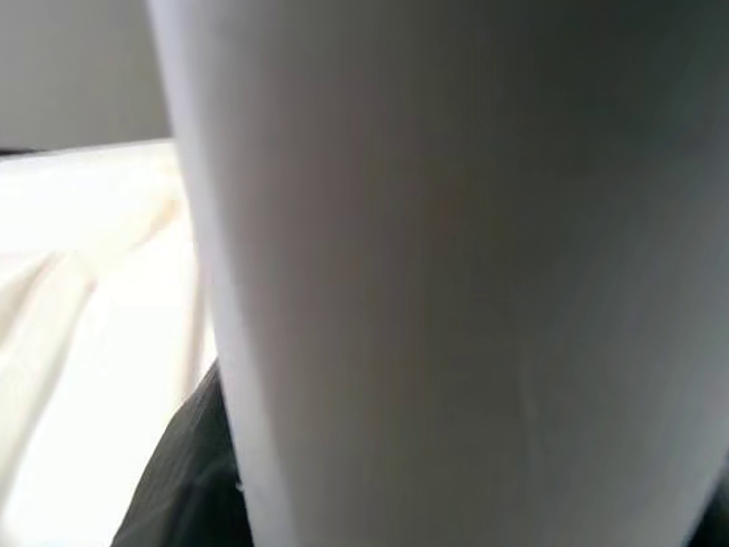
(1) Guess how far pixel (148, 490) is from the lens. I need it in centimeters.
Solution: ~6.3 cm
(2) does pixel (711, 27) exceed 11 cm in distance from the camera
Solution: nope
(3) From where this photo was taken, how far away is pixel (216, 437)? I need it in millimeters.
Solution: ~67 mm
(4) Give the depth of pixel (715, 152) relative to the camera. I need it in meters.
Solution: ~0.049 m
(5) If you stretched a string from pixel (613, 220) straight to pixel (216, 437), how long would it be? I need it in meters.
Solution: ~0.052 m
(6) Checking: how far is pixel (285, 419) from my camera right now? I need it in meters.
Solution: ~0.065 m
